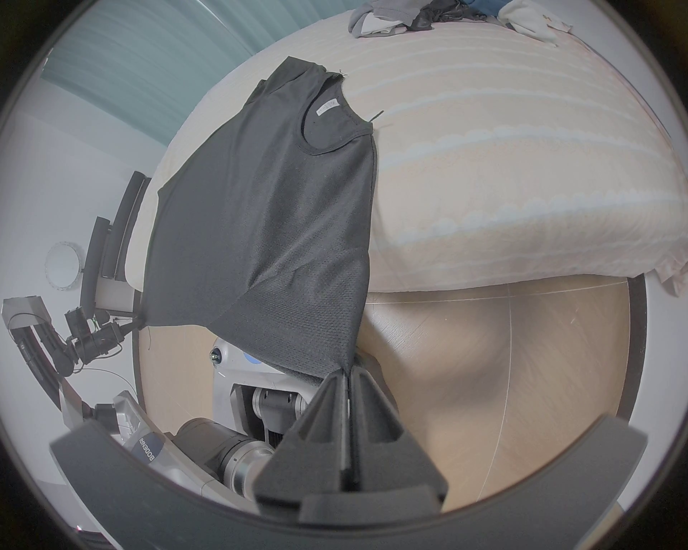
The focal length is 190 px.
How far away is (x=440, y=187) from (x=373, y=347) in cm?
48.5

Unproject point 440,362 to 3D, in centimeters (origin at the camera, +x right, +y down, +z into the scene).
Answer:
(26.7, 23.9, 44.7)

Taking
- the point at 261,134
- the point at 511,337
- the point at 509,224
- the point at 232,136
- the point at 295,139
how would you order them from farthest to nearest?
the point at 511,337 > the point at 232,136 > the point at 261,134 > the point at 295,139 > the point at 509,224

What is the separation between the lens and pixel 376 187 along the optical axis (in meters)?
0.151

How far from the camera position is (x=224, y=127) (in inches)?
11.94

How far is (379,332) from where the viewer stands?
0.526 m

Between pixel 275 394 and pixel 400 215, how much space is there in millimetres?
494

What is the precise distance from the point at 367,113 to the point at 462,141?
115mm

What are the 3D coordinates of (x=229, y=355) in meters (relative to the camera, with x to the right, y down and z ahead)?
(-0.284, 0.199, 0.396)

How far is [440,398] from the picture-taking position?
1.385 ft

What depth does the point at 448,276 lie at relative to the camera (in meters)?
0.211

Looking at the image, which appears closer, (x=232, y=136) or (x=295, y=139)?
(x=295, y=139)

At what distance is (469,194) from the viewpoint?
122mm

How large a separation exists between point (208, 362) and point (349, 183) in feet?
3.773

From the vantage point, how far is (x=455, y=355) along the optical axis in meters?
0.436

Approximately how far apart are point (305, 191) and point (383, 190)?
0.078m

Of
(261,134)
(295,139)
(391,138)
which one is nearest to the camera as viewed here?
(391,138)

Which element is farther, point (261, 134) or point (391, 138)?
point (261, 134)

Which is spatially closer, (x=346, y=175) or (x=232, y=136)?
(x=346, y=175)

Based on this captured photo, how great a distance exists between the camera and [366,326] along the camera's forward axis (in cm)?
54.2

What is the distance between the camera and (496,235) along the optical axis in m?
0.128

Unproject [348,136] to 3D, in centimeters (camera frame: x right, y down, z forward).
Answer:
(0.5, -14.5, 16.7)

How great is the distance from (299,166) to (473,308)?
1.734 feet
